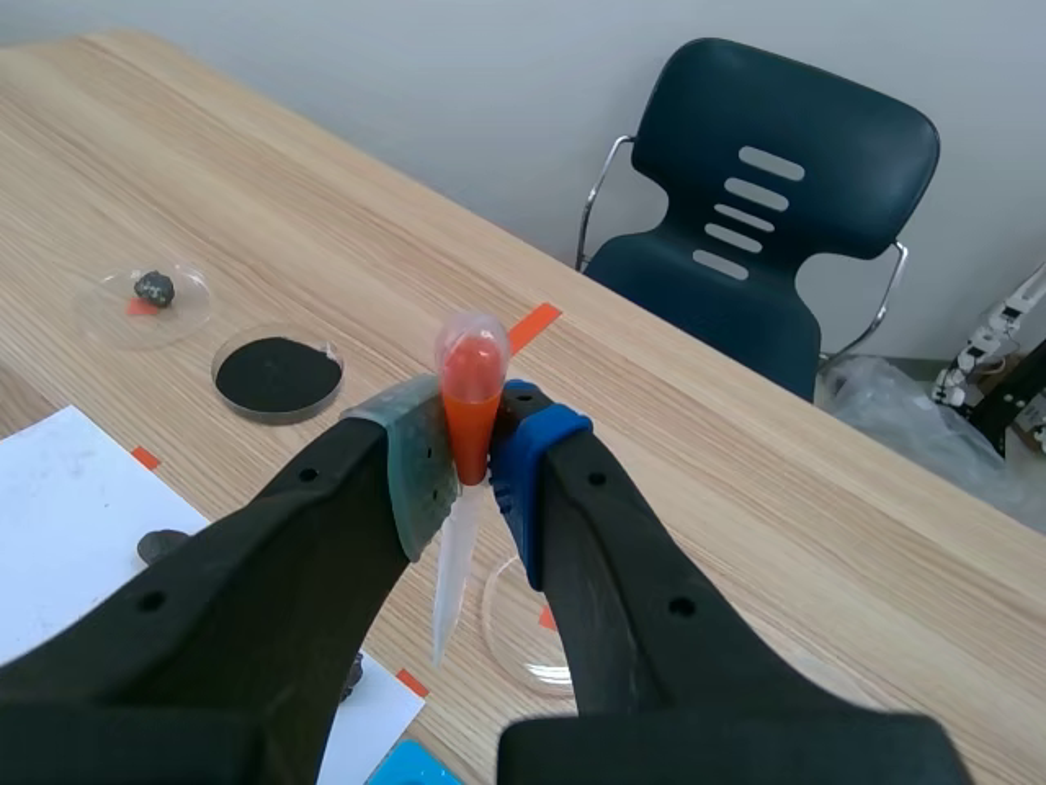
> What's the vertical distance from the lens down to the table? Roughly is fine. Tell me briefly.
The camera is at 363 mm.
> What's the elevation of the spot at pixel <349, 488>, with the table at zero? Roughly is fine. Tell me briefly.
It's 288 mm up.
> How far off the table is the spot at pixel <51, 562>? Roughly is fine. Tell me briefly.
Its height is 0 mm.
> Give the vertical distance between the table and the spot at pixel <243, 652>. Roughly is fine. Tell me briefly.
It's 292 mm up.
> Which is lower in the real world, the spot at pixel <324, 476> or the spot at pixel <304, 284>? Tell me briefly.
The spot at pixel <304, 284> is lower.
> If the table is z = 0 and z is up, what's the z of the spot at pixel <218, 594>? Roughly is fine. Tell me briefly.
Its height is 298 mm.
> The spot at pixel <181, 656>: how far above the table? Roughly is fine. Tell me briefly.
Its height is 300 mm.
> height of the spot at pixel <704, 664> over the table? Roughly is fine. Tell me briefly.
It's 308 mm up.
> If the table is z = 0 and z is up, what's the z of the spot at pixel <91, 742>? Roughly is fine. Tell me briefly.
Its height is 309 mm.
